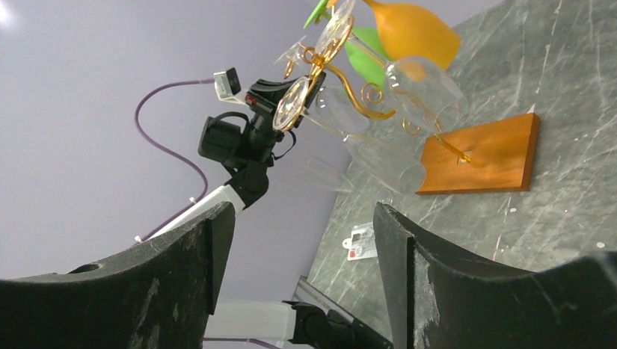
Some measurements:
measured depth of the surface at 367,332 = 59.1 centimetres
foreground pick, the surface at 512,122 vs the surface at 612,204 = The surface at 612,204
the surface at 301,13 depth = 90.7 centimetres
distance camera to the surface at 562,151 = 42.6 centimetres
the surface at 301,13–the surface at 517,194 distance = 73.3 centimetres
